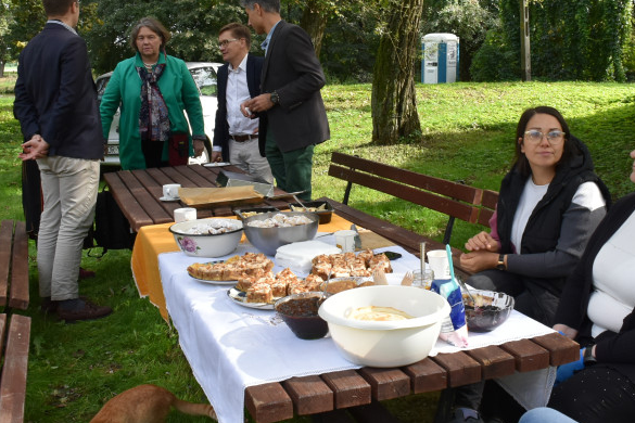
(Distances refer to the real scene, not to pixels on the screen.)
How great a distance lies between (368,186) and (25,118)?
2.55m

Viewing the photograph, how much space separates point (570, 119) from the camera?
13.4 m

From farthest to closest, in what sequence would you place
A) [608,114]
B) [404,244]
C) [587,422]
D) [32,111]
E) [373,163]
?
[608,114] → [373,163] → [32,111] → [404,244] → [587,422]

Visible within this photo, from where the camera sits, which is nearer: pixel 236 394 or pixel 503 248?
pixel 236 394

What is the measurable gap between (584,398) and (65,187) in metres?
3.50

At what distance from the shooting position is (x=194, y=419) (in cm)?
370

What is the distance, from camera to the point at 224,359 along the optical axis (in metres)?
2.34

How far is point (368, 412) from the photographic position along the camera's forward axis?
8.58ft

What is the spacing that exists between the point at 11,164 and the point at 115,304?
8.20 metres

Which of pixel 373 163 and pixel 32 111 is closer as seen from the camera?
pixel 32 111

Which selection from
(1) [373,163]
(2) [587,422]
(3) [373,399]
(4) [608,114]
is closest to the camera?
(3) [373,399]

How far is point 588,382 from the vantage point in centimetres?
262

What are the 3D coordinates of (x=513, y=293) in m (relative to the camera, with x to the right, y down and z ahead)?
(0.95, 0.39, 3.61)

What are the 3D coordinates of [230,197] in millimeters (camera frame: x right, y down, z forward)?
(-489, -81, 4285)

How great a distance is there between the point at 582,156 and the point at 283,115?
8.70 ft

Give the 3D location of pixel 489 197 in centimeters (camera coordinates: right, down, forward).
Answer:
(100, -8, 432)

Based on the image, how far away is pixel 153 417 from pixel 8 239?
8.37ft

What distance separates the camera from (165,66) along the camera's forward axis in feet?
19.8

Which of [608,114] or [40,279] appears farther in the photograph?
[608,114]

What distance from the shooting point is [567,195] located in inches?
132

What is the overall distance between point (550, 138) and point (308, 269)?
1.27 m

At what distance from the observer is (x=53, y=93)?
4644mm

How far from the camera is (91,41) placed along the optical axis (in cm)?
2852
